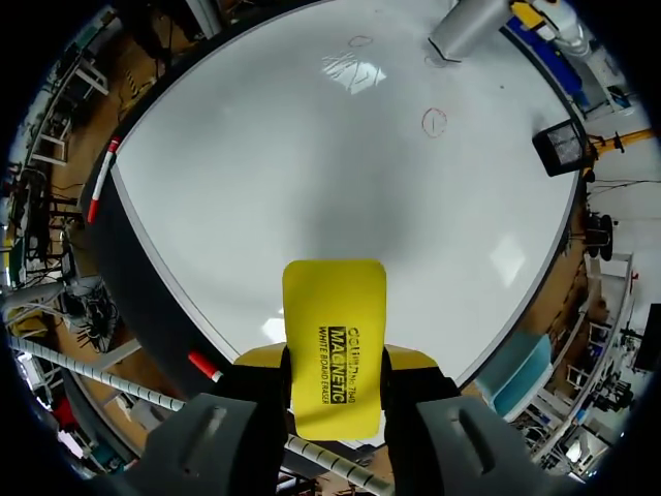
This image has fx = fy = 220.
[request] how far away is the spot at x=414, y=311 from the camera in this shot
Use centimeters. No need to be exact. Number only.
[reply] 21
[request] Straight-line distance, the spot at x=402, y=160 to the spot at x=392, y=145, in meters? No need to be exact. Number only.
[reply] 0.02
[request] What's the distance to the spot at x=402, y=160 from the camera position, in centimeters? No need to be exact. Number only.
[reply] 20
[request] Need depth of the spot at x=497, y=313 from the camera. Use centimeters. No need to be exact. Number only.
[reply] 21
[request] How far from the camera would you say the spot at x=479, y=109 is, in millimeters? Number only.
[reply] 202
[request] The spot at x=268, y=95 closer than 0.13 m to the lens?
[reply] nope
